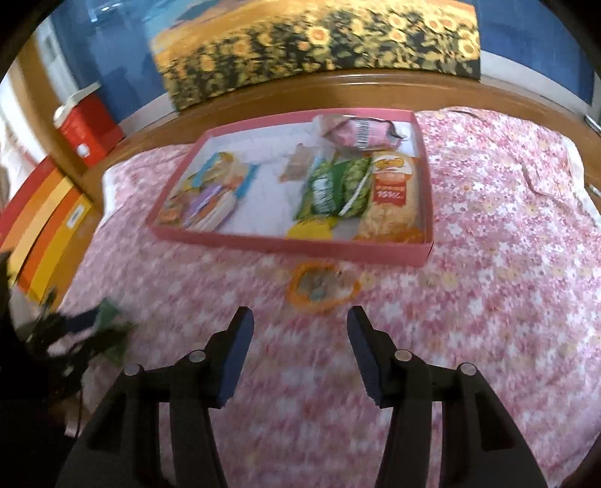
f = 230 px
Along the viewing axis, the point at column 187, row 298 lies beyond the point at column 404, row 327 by 2.0 inches.
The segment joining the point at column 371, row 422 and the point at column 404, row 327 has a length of 2.4 inches.
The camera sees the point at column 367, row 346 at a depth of 3.3 inches.
